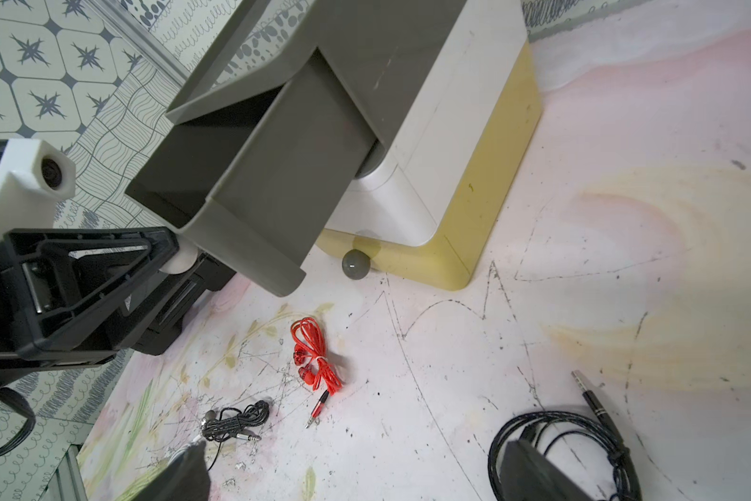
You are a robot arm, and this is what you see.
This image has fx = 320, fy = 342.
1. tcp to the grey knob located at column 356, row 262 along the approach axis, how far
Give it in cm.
22.1
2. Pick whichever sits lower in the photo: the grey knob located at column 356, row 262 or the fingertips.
The fingertips.
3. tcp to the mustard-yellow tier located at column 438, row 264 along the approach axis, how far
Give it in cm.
16.6
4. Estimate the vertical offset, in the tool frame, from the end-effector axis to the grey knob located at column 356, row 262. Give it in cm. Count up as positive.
-3.7
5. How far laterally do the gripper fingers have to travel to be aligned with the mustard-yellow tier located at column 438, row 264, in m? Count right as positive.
0.065
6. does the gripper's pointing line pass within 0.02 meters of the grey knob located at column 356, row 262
No.
